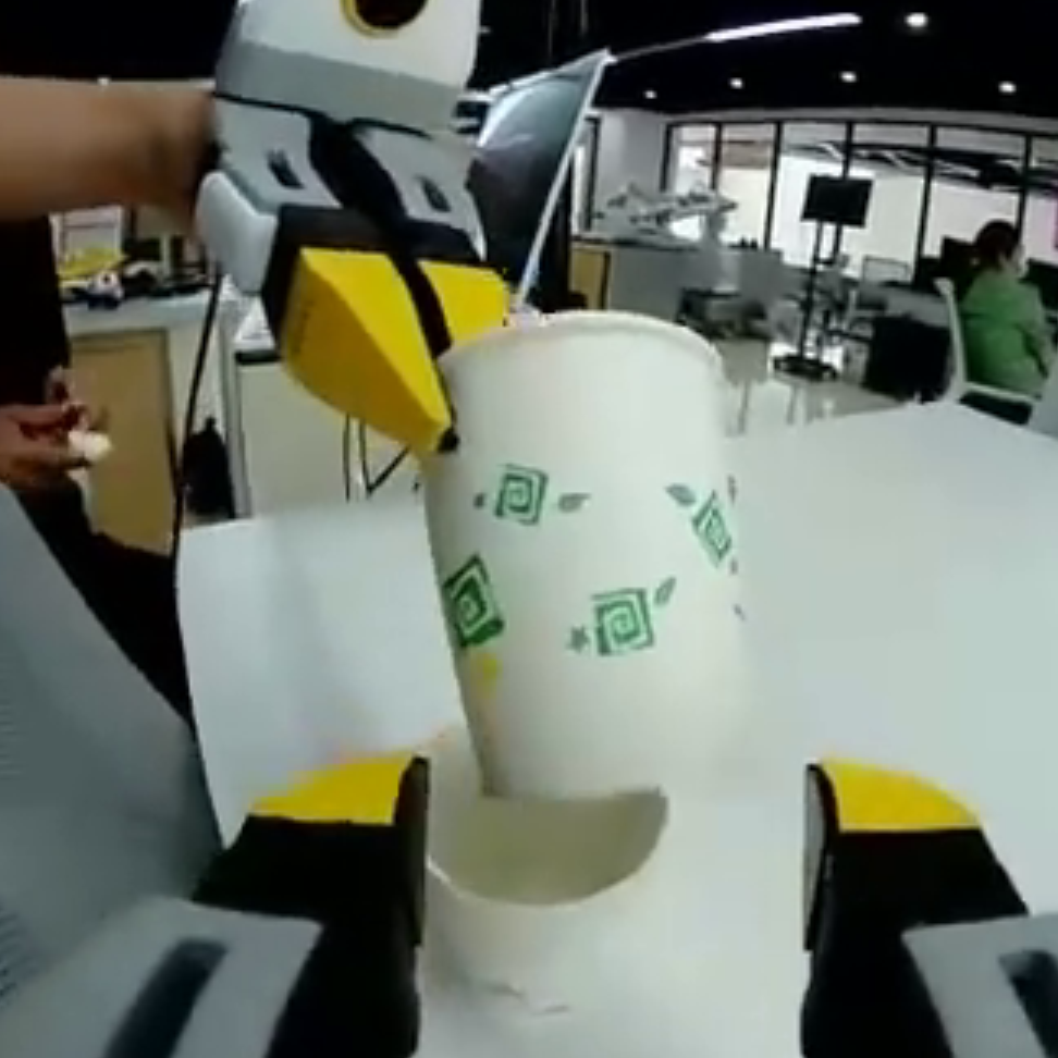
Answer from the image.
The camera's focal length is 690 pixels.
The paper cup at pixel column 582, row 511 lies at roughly 11.9 centimeters from the camera.
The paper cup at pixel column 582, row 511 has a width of 5.7 centimeters.
